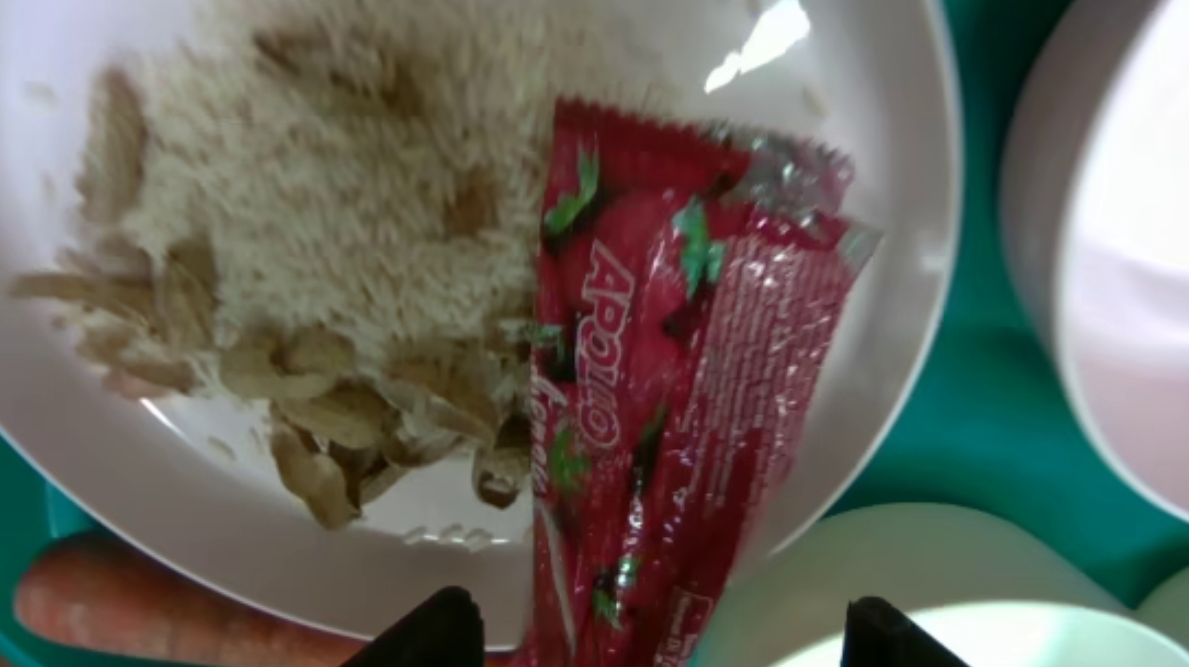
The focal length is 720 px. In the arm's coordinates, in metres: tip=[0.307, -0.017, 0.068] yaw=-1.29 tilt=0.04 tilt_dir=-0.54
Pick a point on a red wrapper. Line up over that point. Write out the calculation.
Red wrapper: at (703, 257)
Going straight down, the gripper lands at: (655, 496)
Offset right in the image ~ 0.008 m
Offset up in the image ~ 0.041 m
Image right, in the arm's axes = (cos(yaw), sin(yaw)) = (cos(-1.29), sin(-1.29)) = (0.277, -0.961)
Image up, in the arm's axes = (-sin(yaw), cos(yaw)) = (0.961, 0.277)
Move = offset right * image right + offset up * image up = 0.008 * (0.277, -0.961) + 0.041 * (0.961, 0.277) = (0.042, 0.004) m
Goal = tip + move = (0.307, -0.017) + (0.042, 0.004) = (0.349, -0.013) m
Distance to move = sqrt(0.042**2 + 0.004**2) = 0.042 m
Already lined up (within 0.02 m)? 0.042 >= 0.02, so no
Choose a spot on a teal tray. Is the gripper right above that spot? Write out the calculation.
Teal tray: at (986, 448)
Going straight down, the gripper lands at: (655, 496)
Offset right in the image ~ 0.080 m
Offset up in the image ~ -0.016 m (as if seen from straight overhead; perspective puts the point's pixel above the landing spot)
Image right, in the arm's axes = (cos(yaw), sin(yaw)) = (cos(-1.29), sin(-1.29)) = (0.277, -0.961)
Image up, in the arm's axes = (-sin(yaw), cos(yaw)) = (0.961, 0.277)
Move = offset right * image right + offset up * image up = 0.080 * (0.277, -0.961) + (-0.016) * (0.961, 0.277) = (0.007, -0.081) m
Goal = tip + move = (0.307, -0.017) + (0.007, -0.081) = (0.314, -0.098) m
Distance to move = sqrt(0.007**2 + (-0.081)**2) = 0.081 m
Lined up (within 0.02 m)? 0.081 >= 0.02, so no
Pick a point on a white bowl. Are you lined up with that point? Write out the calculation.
White bowl: at (207, 512)
Going straight down, the gripper lands at: (655, 496)
Offset right in the image ~ -0.099 m
Offset up in the image ~ -0.026 m
Image right, in the arm's axes = (cos(yaw), sin(yaw)) = (cos(-1.29), sin(-1.29)) = (0.277, -0.961)
Image up, in the arm's axes = (-sin(yaw), cos(yaw)) = (0.961, 0.277)
Move = offset right * image right + offset up * image up = -0.099 * (0.277, -0.961) + (-0.026) * (0.961, 0.277) = (-0.052, 0.088) m
Goal = tip + move = (0.307, -0.017) + (-0.052, 0.088) = (0.255, 0.071) m
Distance to move = sqrt((-0.052)**2 + 0.088**2) = 0.102 m
Lined up (within 0.02 m)? 0.102 >= 0.02, so no
